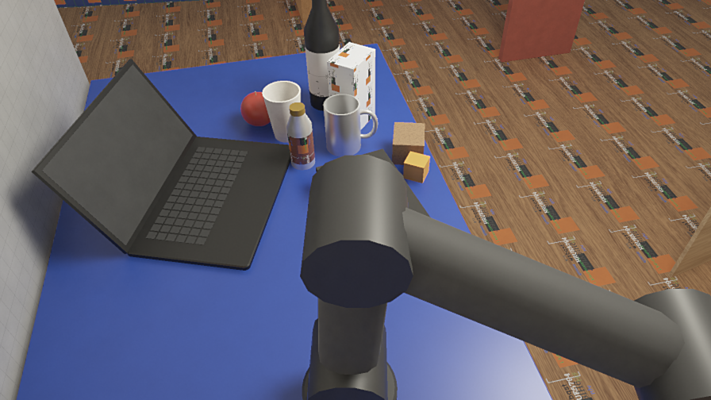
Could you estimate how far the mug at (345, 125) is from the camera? Approx. 110.4cm
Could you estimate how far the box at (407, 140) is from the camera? Approx. 110.8cm
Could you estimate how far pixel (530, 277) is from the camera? Approx. 50.3cm
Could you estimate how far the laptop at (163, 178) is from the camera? Approx. 108.7cm
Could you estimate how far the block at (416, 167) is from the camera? Approx. 107.5cm
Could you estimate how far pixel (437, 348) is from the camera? Approx. 83.5cm
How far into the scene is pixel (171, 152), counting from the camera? Approx. 112.2cm
